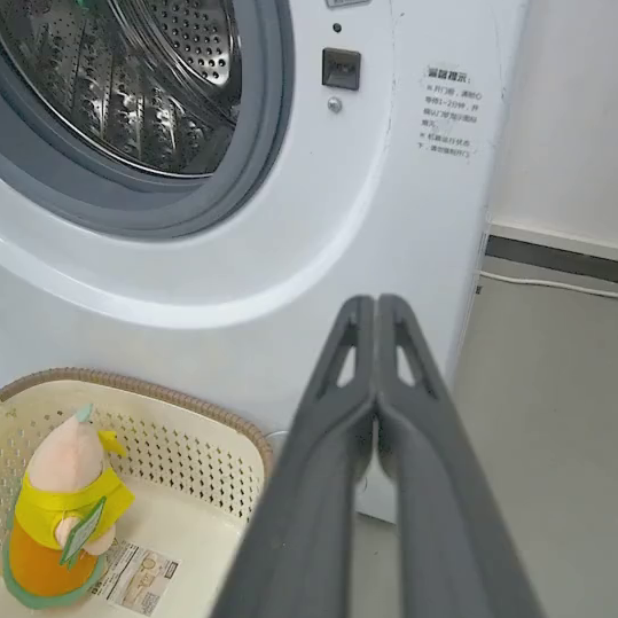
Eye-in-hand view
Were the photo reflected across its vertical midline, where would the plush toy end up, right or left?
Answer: right
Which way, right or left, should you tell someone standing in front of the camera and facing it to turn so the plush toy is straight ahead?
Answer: right
